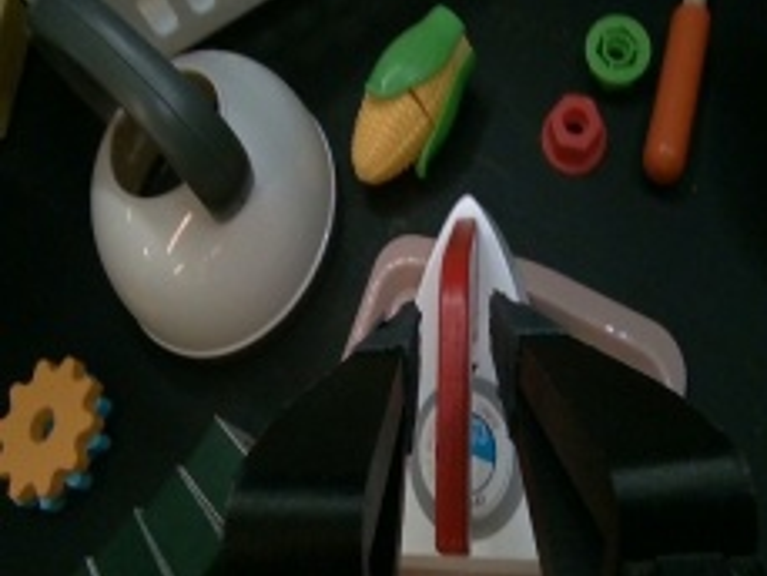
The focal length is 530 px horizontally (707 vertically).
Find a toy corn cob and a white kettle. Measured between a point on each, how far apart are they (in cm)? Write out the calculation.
Toy corn cob: at (410, 108), depth ~ 25.9 cm
White kettle: at (216, 185), depth ~ 20.5 cm
Offset in the image plane ~ 8.1 cm
Depth offset = 25.9 - 20.5 = 5.4 cm
Total distance = sqrt(offset in the image plane**2 + depth offset**2) = sqrt(8.1**2 + 5.4**2) = 9.7 cm
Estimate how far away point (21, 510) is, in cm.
25.8
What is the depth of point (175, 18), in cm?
31.5
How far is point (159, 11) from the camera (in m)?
0.308
